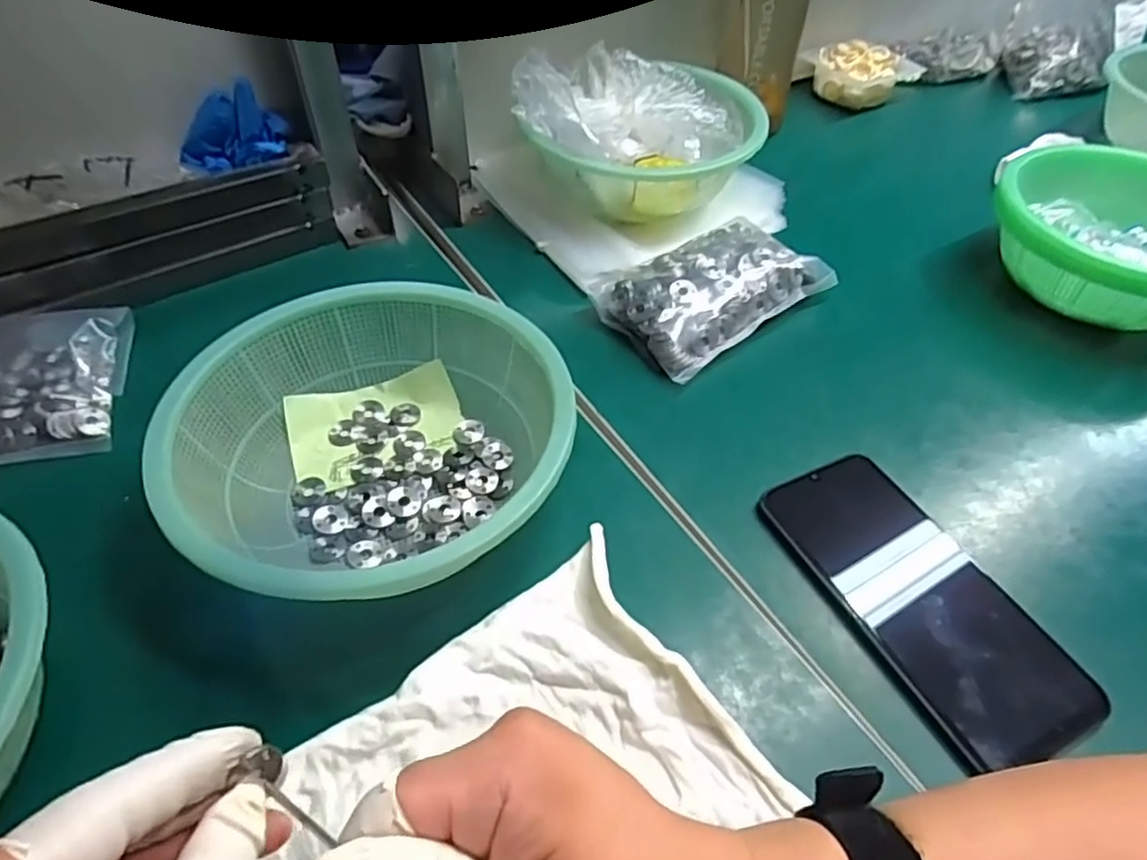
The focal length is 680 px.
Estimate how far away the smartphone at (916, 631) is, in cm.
31.8
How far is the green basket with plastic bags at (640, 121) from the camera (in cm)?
52.7
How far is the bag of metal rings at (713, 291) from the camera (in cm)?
45.5
